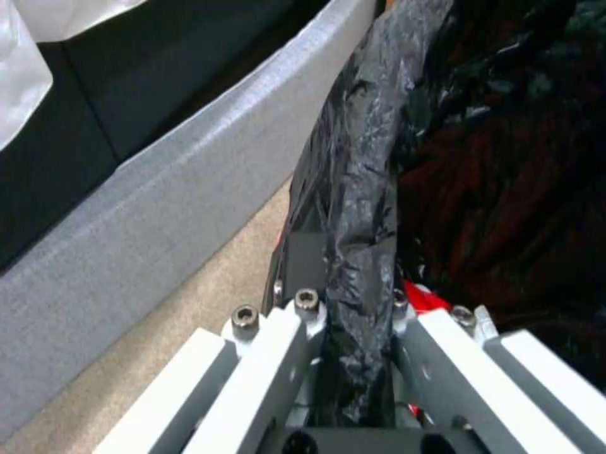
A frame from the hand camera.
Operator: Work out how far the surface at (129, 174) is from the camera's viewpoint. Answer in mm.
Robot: Approximately 383 mm
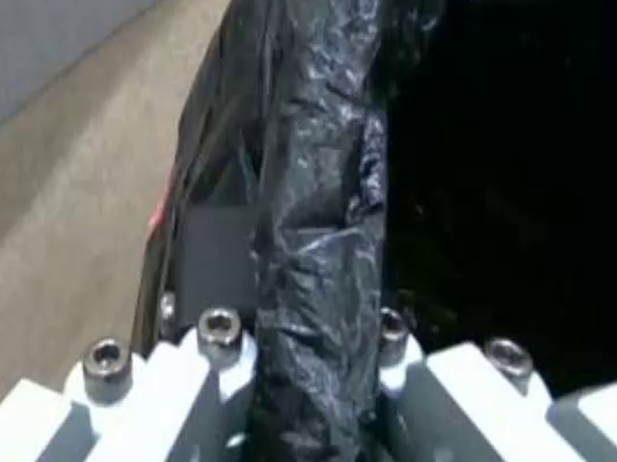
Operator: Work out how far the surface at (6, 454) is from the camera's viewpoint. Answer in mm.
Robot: Approximately 71 mm
